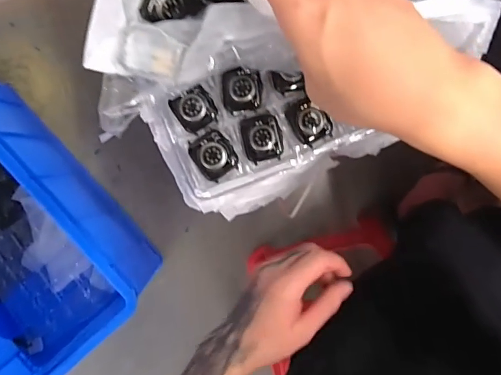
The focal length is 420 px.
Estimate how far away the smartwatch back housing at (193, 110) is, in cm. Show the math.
Edges: (183, 91), (205, 127)
True span ≈ 4.1 cm
Span in the image = √((205 - 183)² + (127 - 91)²) = 42 px
Depth = focal length · true span / span in the image = 420 · 4.1 / 42 = 41.0 cm
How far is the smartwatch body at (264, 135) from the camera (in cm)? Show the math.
Edges: (257, 115), (267, 161)
True span ≈ 4.5 cm
Span in the image = √((267 - 257)² + (161 - 115)²) = 47 px
Depth = focal length · true span / span in the image = 420 · 4.5 / 47 = 40.2 cm
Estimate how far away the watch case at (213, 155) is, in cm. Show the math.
Edges: (199, 136), (226, 174)
True span ≈ 4.4 cm
Span in the image = √((226 - 199)² + (174 - 136)²) = 47 px
Depth = focal length · true span / span in the image = 420 · 4.4 / 47 = 39.3 cm
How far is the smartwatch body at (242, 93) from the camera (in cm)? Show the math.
Edges: (239, 67), (239, 112)
True span ≈ 4.4 cm
Span in the image = 112 - 67 = 45 px
Depth = focal length · true span / span in the image = 420 · 4.4 / 45 = 41.1 cm
